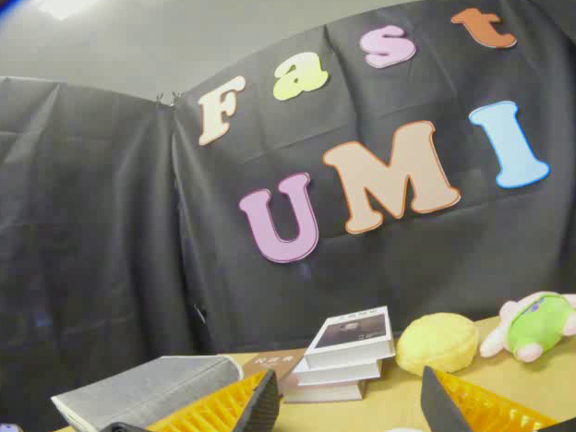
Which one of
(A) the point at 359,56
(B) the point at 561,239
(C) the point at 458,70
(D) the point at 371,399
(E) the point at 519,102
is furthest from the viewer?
(A) the point at 359,56

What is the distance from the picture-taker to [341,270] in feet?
3.44

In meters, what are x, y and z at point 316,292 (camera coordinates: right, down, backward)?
(0.100, 0.323, -1.089)

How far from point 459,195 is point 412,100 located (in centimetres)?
42.9

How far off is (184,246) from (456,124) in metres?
1.24

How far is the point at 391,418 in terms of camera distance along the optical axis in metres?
0.35

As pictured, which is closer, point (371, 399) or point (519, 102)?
point (371, 399)

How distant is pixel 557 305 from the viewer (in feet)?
1.11

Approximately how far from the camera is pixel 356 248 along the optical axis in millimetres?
1022

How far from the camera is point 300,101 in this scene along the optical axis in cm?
117.4

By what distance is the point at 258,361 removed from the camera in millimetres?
731

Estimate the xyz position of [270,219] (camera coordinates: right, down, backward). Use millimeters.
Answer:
(-73, 13, -1209)

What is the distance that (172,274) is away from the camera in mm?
1226

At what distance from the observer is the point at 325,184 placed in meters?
1.09

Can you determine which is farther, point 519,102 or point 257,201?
point 257,201

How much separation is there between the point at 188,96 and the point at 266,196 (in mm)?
938

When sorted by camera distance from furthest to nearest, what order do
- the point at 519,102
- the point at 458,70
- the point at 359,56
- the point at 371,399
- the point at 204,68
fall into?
the point at 204,68
the point at 359,56
the point at 458,70
the point at 519,102
the point at 371,399

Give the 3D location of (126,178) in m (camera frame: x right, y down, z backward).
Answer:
(-0.740, -0.216, -1.232)

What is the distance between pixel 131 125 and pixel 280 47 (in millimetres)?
831

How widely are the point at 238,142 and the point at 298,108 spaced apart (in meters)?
0.32

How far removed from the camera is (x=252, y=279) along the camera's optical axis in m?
1.21

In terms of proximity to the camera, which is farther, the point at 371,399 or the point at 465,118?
the point at 465,118

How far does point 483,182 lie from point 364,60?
2.392ft
